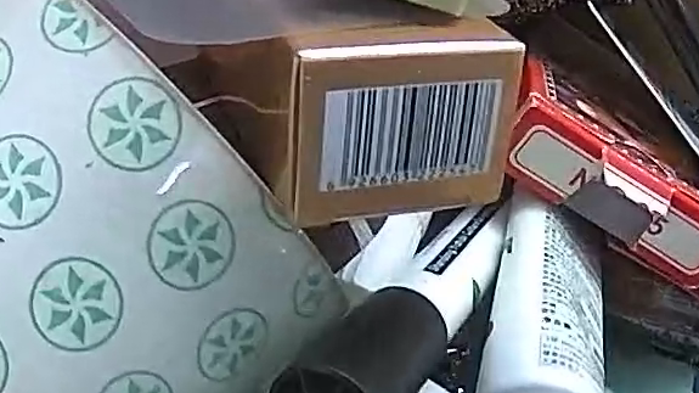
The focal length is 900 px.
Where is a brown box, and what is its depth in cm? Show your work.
Pixel: (367, 121)
Edge pixels: (238, 139), (517, 100)
Size in pixels = sqrt((517 - 238)**2 + (139 - 100)**2) = 282 px
Physical size ~ 3.6 cm
Depth = focal length * physical size / size in pixels = 900 * 3.6 / 282 = 11.5 cm
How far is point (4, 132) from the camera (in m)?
0.101
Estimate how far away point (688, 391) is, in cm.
22.0
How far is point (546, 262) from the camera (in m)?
0.179
